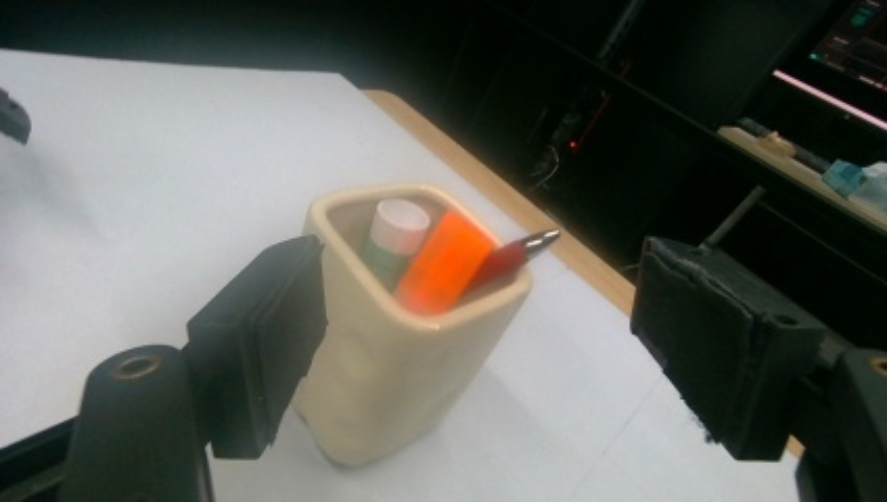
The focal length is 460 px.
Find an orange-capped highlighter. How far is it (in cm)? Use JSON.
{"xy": [457, 247], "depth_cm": 18.7}
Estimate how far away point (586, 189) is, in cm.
190.2
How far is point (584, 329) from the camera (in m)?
0.371
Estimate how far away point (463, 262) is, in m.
0.187
